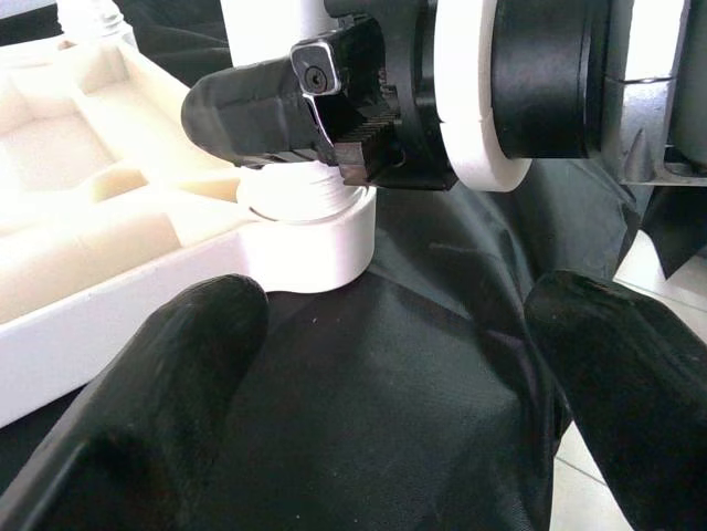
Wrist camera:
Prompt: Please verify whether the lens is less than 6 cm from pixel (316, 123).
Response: No.

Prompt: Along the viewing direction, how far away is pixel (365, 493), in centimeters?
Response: Close to 13.2 cm.

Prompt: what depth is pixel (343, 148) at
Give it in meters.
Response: It's roughly 0.110 m from the lens.

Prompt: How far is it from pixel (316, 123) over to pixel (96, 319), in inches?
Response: Best guess: 3.7 in.

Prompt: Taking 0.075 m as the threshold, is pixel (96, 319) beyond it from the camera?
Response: Yes.

